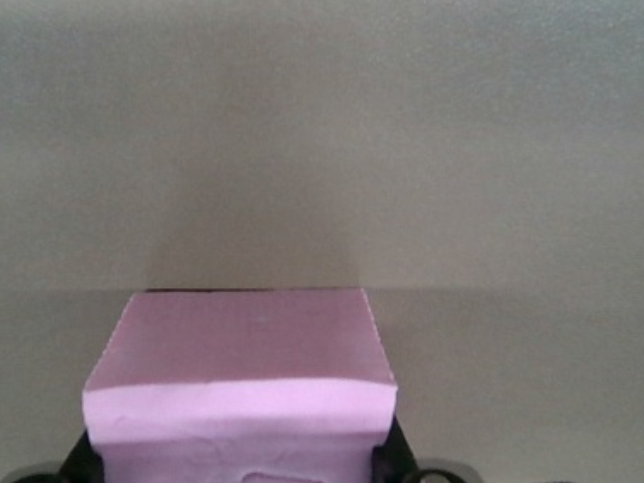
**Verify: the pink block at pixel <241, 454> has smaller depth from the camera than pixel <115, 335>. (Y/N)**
Y

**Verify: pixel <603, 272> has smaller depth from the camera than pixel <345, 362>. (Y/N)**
N

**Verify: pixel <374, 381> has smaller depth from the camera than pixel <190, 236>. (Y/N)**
Y

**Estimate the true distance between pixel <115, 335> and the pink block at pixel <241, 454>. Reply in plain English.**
The estimated distance from the pink block at pixel <241, 454> to pixel <115, 335> is 43 mm.

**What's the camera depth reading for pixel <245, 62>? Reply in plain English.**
Relative to the camera, pixel <245, 62> sits at a depth of 164 mm.

